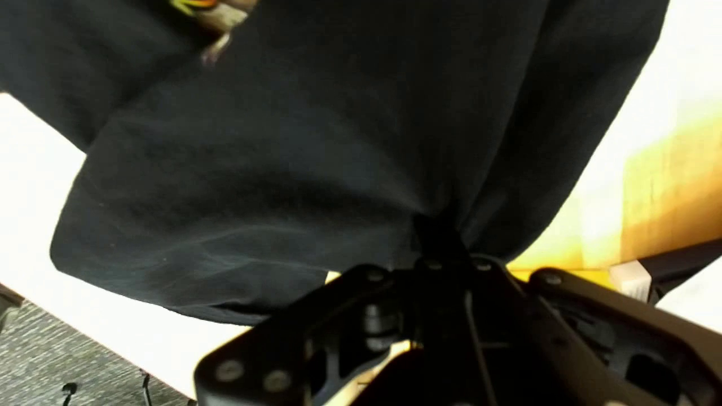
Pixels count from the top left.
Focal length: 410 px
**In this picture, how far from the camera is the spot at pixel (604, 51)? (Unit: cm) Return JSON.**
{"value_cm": 17.0}

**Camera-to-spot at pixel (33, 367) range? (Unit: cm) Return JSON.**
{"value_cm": 227.2}

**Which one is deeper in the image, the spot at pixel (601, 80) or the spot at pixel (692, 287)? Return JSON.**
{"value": "spot at pixel (692, 287)"}

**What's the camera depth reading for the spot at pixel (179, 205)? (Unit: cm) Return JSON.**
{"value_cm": 20.6}

